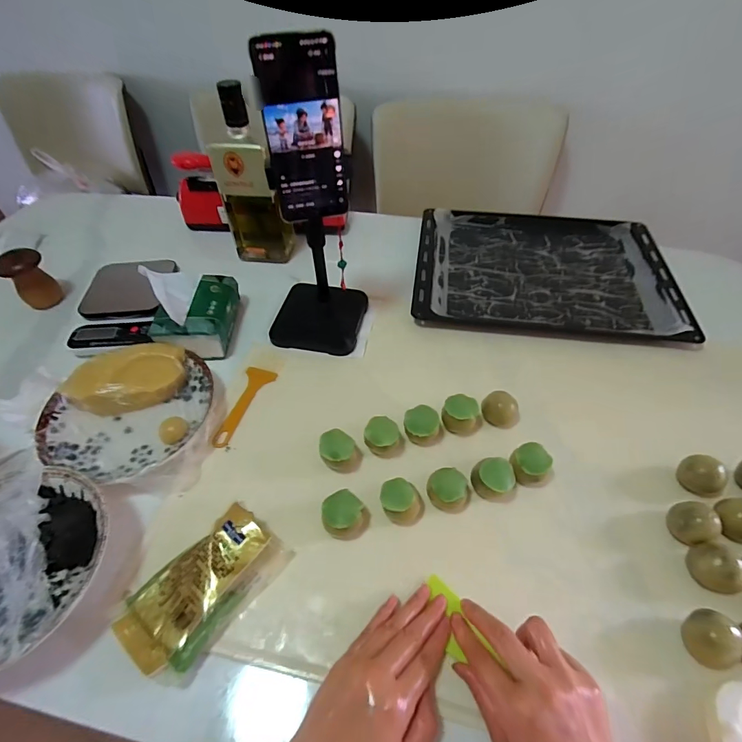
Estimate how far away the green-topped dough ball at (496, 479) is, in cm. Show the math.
Edges: (470, 478), (515, 479)
Actual span ≈ 4.9 cm
Apparent span = √((515 − 470)² + (479 − 478)²) = 45 px
Focal length ≈ 420 px
Depth = focal length × actual span ÷ apparent span = 420 × 4.9 ÷ 45 = 45.7 cm
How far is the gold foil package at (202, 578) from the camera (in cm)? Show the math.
Edges: (264, 522), (134, 665)
Actual span ≈ 18.0 cm
Apparent span = √((264 − 134)² + (665 − 522)²) = 193 px
Depth = focal length × actual span ÷ apparent span = 420 × 18.0 ÷ 193 = 39.2 cm
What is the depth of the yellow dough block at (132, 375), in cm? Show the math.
Edges: (59, 390), (188, 357)
Actual span ≈ 16.7 cm
Apparent span = √((188 − 59)² + (390 − 357)²) = 133 px
Depth = focal length × actual span ÷ apparent span = 420 × 16.7 ÷ 133 = 52.7 cm
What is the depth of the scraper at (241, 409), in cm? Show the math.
Edges: (270, 370), (213, 446)
Actual span ≈ 12.0 cm
Apparent span = √((270 − 213)² + (446 − 370)²) = 95 px
Depth = focal length × actual span ÷ apparent span = 420 × 12.0 ÷ 95 = 53.1 cm
